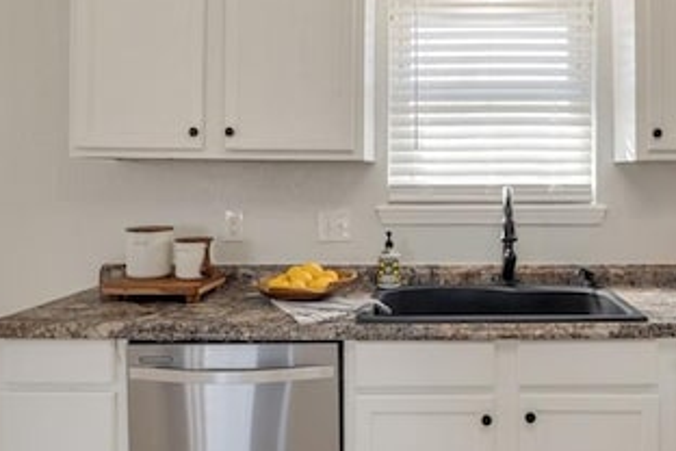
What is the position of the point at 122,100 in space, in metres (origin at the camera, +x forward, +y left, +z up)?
(2.39, 0.71, 0.43)

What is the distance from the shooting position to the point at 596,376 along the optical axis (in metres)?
1.90

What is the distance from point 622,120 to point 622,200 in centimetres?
31

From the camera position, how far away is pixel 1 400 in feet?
6.82

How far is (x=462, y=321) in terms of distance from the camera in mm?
1961

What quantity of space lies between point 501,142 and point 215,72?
42.5 inches

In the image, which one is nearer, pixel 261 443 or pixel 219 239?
pixel 261 443

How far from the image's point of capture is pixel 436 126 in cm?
260

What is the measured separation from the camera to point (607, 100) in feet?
8.11

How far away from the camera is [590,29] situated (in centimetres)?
248

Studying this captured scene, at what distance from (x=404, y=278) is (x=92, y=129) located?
1.19 metres

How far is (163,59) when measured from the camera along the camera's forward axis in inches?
92.9

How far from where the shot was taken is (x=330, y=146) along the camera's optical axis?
2333 mm

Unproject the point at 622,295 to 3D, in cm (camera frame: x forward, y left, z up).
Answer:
(226, -96, -24)

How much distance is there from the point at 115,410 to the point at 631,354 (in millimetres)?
1441

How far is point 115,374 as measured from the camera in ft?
6.72

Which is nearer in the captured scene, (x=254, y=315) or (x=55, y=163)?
(x=254, y=315)

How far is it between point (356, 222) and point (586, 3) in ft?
3.95

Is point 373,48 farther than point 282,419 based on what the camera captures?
Yes

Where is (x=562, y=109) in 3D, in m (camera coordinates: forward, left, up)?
(2.53, -0.86, 0.44)

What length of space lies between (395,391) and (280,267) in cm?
83
